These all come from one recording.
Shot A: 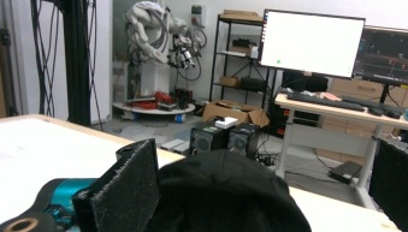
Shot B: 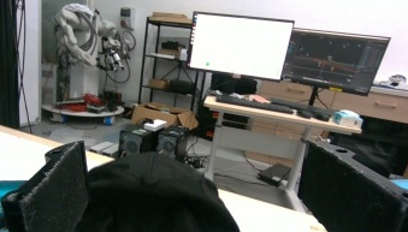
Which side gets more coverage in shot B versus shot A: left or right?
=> Right.
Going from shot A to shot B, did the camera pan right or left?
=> Right.
